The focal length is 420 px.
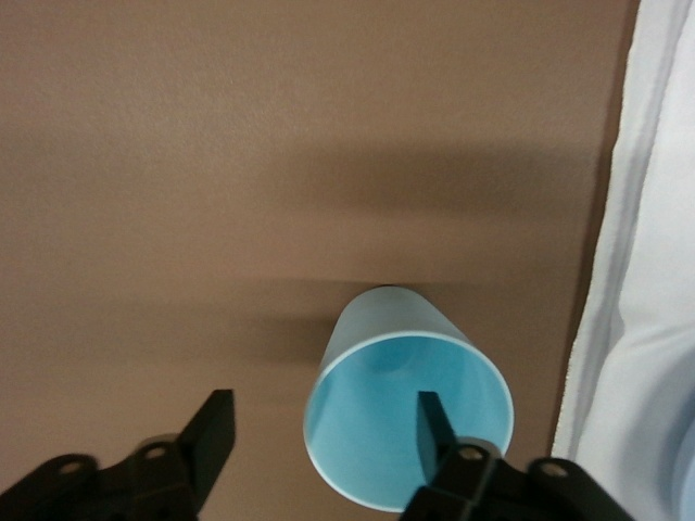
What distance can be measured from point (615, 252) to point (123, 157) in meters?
0.251

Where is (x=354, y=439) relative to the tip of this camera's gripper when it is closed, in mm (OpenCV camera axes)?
(12, 14, 20)

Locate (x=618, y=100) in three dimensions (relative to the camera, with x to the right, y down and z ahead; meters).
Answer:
(0.128, -0.079, 0.199)

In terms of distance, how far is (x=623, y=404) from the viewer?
0.783 ft

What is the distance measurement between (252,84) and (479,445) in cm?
17.5

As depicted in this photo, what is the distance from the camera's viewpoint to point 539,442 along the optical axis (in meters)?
0.245

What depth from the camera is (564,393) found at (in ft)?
0.779

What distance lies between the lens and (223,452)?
144mm

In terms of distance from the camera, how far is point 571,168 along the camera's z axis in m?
0.207

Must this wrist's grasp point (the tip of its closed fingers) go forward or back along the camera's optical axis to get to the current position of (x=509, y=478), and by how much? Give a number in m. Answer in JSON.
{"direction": "back", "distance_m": 0.056}

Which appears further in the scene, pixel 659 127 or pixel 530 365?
pixel 530 365

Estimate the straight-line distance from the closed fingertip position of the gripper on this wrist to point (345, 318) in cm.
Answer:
4.8

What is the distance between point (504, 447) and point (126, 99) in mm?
220

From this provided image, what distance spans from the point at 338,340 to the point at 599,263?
14.8cm

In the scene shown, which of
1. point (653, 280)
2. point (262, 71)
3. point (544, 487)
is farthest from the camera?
point (653, 280)

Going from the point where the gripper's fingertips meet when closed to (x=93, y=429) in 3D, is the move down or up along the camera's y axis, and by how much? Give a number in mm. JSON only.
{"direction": "down", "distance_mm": 31}

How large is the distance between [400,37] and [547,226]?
117 millimetres

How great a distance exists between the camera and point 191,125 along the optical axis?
198mm

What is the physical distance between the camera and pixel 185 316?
222 millimetres

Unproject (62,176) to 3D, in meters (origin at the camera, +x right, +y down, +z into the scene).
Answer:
(-0.140, -0.043, 0.202)

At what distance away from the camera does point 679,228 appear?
0.213 meters

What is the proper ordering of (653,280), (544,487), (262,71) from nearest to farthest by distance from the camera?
(544,487) → (262,71) → (653,280)

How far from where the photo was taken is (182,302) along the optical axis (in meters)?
0.220

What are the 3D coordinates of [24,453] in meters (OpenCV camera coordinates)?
(-0.187, 0.108, 0.239)

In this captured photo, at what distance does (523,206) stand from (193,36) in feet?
0.577

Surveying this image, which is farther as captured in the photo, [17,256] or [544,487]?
[17,256]

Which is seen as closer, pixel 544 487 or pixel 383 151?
pixel 544 487
